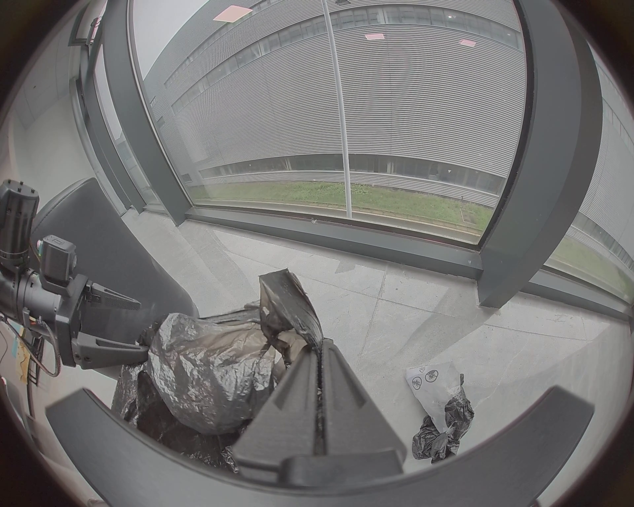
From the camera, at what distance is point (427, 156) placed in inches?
12.27

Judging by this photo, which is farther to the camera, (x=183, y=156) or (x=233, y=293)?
(x=183, y=156)

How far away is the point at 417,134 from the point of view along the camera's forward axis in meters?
0.289

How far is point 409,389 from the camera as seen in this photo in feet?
0.812

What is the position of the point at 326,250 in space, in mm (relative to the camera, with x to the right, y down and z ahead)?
(31, -12, 538)

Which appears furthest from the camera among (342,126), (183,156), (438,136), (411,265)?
(183,156)

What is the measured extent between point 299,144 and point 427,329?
0.562m

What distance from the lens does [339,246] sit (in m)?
0.516

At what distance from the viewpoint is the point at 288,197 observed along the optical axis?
585mm

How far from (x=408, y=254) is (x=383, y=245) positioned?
0.071 m

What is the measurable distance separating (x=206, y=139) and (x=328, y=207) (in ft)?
1.843

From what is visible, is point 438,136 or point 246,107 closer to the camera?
point 438,136

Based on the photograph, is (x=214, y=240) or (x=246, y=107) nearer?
(x=246, y=107)

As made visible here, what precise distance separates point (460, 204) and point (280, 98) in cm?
53.1

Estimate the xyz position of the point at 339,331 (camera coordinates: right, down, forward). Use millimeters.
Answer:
(51, 171, 360)

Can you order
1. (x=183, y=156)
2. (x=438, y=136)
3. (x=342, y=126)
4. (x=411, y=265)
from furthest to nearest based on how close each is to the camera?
(x=183, y=156)
(x=411, y=265)
(x=342, y=126)
(x=438, y=136)

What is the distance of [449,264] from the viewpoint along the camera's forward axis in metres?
0.378

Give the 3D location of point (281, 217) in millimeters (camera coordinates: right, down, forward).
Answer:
(-133, -137, 631)

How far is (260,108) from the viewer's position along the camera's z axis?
0.379 m

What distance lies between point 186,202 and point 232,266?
2.373ft

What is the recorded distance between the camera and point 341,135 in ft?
1.195

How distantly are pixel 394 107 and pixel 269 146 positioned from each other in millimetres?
364

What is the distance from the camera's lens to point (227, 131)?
471mm
